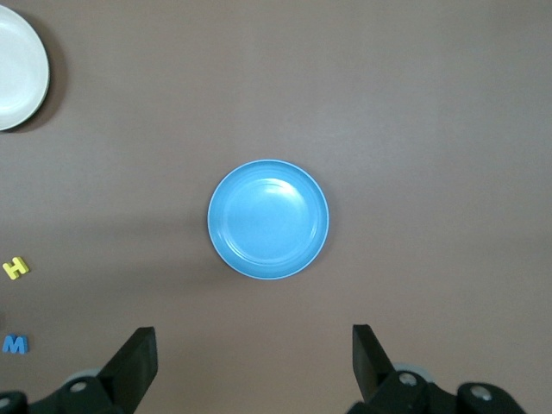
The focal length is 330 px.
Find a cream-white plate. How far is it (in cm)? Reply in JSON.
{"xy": [23, 59], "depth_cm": 54.1}
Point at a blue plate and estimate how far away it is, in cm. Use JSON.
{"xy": [269, 215], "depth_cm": 56.0}
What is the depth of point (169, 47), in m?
0.542
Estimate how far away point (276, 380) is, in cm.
59.5
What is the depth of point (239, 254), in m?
0.562
